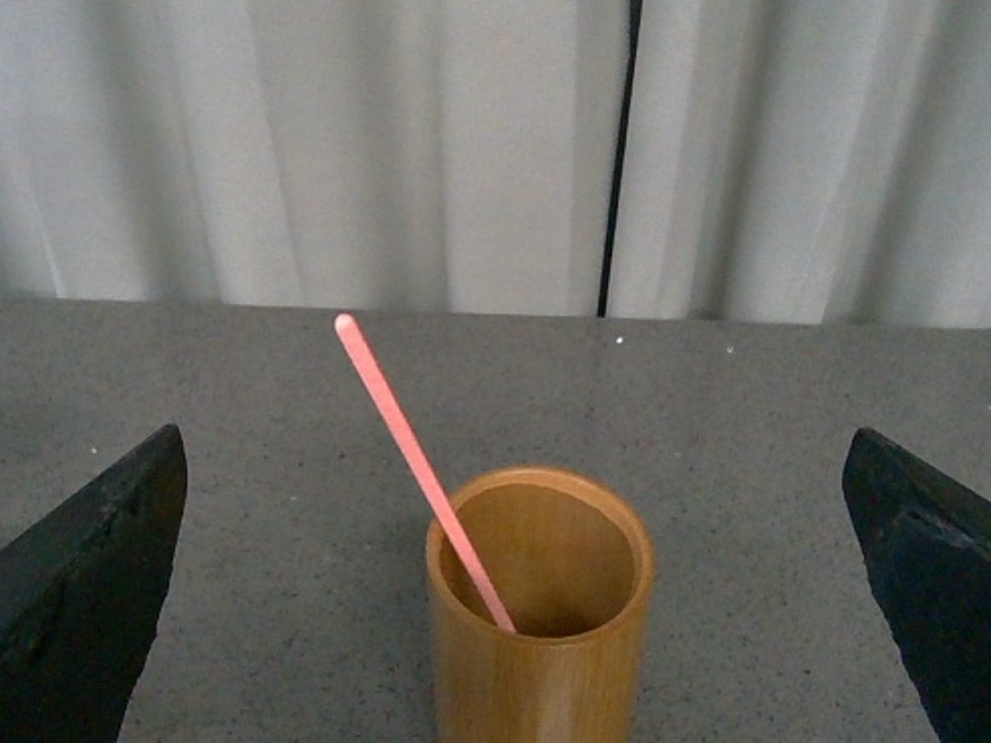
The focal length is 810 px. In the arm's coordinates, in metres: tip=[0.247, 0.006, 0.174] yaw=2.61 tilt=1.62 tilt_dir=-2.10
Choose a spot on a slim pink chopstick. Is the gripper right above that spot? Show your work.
Slim pink chopstick: pixel (359, 351)
Where the gripper would land: below the picture
Gap right in the picture: about -0.035 m
Gap up in the picture: about 0.139 m
Picture right, in the arm's axes = (cos(yaw), sin(yaw)) = (cos(2.61), sin(2.61)) = (-0.862, 0.507)
Picture up, in the arm's axes = (-sin(yaw), cos(yaw)) = (-0.507, -0.862)
Move = gap right * picture right + gap up * picture up = -0.035 * (-0.862, 0.507) + 0.139 * (-0.507, -0.862) = (-0.040, -0.138) m
Target = tip + move = (0.247, 0.006) + (-0.040, -0.138) = (0.207, -0.132) m
Distance to move = sqrt((-0.040)^2 + (-0.138)^2) = 0.144 m
Lined up (within 0.02 m)? 0.144 >= 0.02, so no
